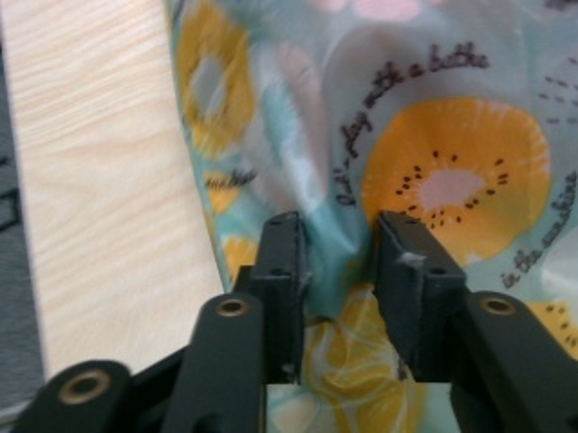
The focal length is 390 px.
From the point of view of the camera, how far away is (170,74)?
0.175m

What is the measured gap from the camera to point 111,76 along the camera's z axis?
181 millimetres

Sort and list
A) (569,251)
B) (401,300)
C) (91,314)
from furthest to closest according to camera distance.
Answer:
(91,314) → (569,251) → (401,300)

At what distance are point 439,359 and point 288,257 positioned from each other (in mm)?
37

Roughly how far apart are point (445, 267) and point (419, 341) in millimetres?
16

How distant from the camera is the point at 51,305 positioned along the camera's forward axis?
14.9cm

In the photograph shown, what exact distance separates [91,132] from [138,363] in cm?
9.9

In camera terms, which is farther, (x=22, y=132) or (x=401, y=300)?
(x=22, y=132)

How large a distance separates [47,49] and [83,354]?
0.485 ft

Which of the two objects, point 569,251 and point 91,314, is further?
point 91,314

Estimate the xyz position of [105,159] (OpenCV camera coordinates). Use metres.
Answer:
(-0.075, -0.023, 0.165)

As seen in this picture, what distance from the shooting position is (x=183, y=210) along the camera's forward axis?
0.496ft

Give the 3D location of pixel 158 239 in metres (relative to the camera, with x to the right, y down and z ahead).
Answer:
(-0.049, 0.008, 0.149)

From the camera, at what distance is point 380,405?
4.01 inches

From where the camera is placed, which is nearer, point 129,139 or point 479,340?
point 479,340

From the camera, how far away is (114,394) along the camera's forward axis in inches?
2.26

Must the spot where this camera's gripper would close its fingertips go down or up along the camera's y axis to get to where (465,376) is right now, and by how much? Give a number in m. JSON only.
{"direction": "down", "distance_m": 0.021}

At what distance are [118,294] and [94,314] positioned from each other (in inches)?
0.42

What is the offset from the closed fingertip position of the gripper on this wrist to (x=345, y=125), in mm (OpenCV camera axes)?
(-1, -31, -14)

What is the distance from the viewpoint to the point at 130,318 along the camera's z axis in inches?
5.54

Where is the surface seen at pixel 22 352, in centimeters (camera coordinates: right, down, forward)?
(-63.9, 32.8, 96.9)

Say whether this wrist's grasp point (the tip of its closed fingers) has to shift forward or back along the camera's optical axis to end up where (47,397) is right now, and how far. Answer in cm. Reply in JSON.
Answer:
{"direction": "back", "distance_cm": 5.6}

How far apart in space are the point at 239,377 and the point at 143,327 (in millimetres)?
95

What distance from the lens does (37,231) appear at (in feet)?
0.528

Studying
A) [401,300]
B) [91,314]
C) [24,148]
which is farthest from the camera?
[24,148]

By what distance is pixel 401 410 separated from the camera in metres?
0.100

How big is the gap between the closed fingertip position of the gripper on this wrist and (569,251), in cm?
6.7
